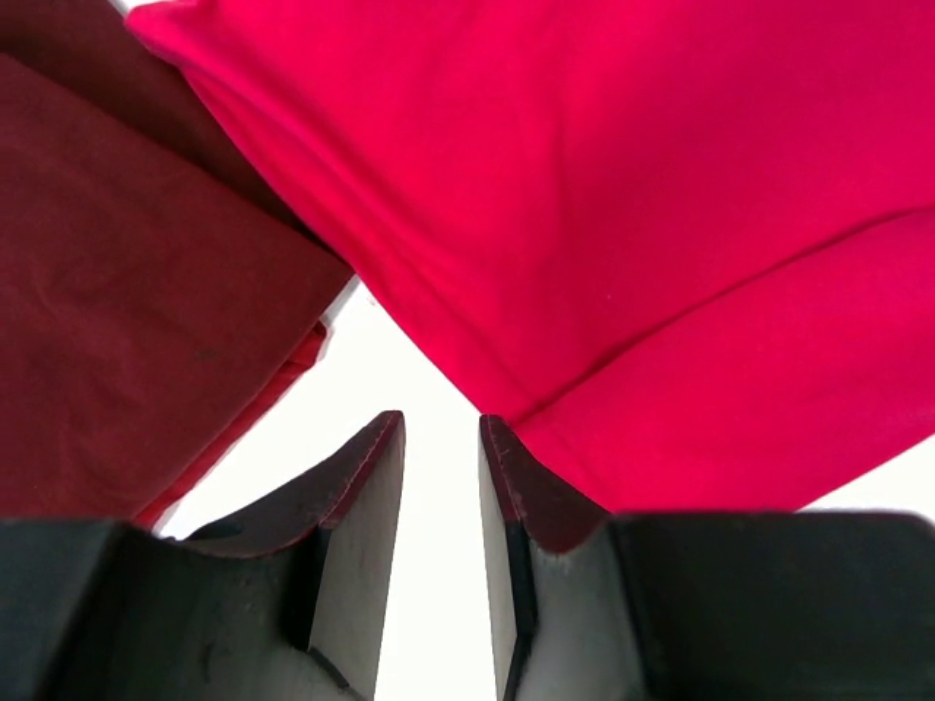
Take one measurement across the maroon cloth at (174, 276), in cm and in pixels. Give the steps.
Physical span ~ 19.6 cm
Edge pixels: (174, 70), (174, 495)
Span in the image = 495 - 70 = 425 px
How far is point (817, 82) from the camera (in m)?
0.200
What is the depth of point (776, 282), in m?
0.224
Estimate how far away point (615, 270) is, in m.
0.234
